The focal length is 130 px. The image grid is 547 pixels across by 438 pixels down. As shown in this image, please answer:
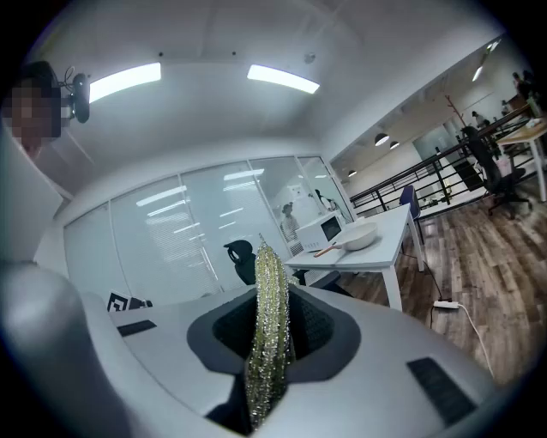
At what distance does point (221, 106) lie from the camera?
5.072 feet

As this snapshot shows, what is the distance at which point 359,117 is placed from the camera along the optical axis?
201.9cm

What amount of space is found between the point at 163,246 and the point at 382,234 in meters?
2.101

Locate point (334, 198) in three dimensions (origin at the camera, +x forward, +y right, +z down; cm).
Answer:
(272.9, 137.2, -45.3)

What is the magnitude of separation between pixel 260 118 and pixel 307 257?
2.459 m

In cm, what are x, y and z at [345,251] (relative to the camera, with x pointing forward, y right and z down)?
(78.2, 48.0, 21.4)

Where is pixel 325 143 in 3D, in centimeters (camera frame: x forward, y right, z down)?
(295.9, 133.5, -195.1)

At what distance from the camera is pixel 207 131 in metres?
1.791

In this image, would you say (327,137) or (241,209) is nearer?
(241,209)

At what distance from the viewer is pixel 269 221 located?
1939 mm

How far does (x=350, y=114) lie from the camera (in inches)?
84.11

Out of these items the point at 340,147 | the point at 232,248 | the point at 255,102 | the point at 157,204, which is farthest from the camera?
the point at 340,147

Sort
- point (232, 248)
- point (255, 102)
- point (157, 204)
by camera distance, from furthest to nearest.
1. point (255, 102)
2. point (157, 204)
3. point (232, 248)

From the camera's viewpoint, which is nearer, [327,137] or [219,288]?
[219,288]

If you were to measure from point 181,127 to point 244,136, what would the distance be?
1.142 meters

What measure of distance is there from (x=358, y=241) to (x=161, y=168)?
244.0cm

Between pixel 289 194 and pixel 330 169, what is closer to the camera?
pixel 289 194

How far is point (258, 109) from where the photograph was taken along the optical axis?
1.868 metres

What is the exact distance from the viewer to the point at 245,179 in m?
1.989

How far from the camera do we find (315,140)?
3126 mm

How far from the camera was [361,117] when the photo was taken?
1988 mm

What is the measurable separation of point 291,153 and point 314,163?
632 millimetres

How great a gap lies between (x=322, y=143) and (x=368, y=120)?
4.164 feet
